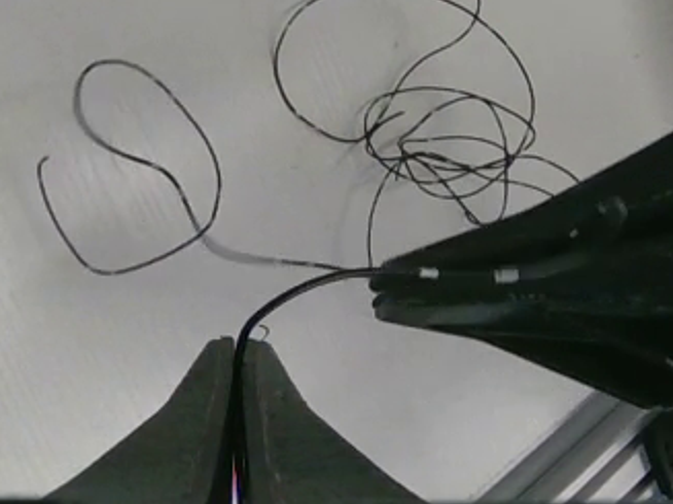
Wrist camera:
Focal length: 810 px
- When you look at this photo, can you tell me which of the two, the spot at (287,177) or the spot at (194,404), is positioned farther away from the camera that took it?
- Probably the spot at (287,177).
- Compare the spot at (427,103) with the spot at (196,334): which one is closer to the camera?
- The spot at (196,334) is nearer the lens.
- I'd like the distance from the camera to the spot at (554,101).
- Depth: 540 mm.
- How far off is the spot at (287,177) from the spot at (196,334)?
- My estimate is 94 mm.
- Camera distance of the spot at (215,190)?
- The camera is 398 mm from the spot at (215,190).
- What's the range from the camera to the spot at (85,416)?
- Roughly 357 mm.
- Distance of the spot at (215,190) relative to the spot at (554,101)?
- That's roughly 251 mm.
